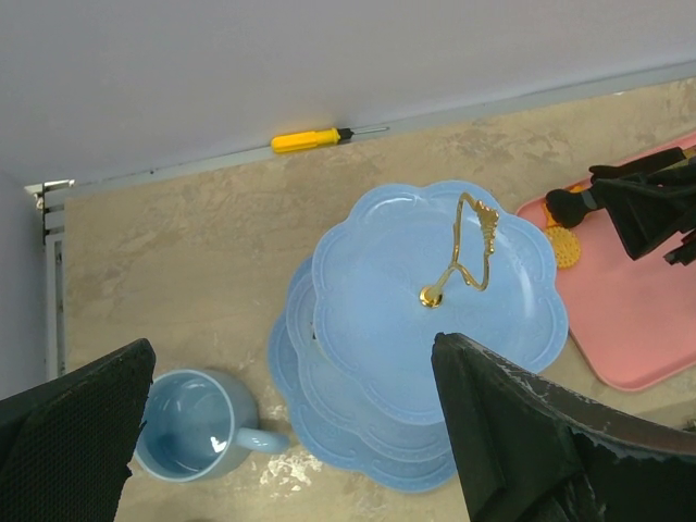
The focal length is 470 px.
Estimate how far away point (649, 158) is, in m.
0.423
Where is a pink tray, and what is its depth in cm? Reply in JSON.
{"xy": [658, 314], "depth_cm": 48.5}
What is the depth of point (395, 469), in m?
0.439
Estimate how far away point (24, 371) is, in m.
0.503
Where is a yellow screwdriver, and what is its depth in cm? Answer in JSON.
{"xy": [287, 144], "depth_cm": 57.4}
